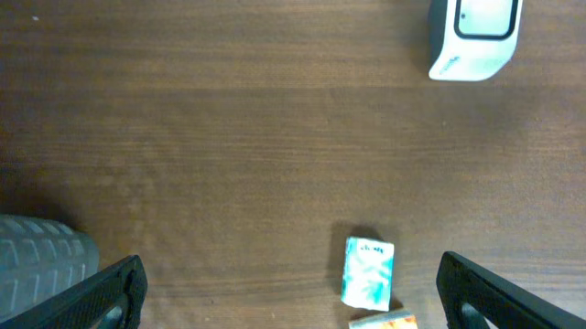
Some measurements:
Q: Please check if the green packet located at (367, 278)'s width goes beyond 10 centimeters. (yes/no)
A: No.
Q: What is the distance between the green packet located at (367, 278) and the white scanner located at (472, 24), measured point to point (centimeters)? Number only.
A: 33
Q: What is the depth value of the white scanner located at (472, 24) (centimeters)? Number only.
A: 35
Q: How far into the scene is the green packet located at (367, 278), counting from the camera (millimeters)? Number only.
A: 340
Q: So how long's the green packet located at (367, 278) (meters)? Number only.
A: 0.08
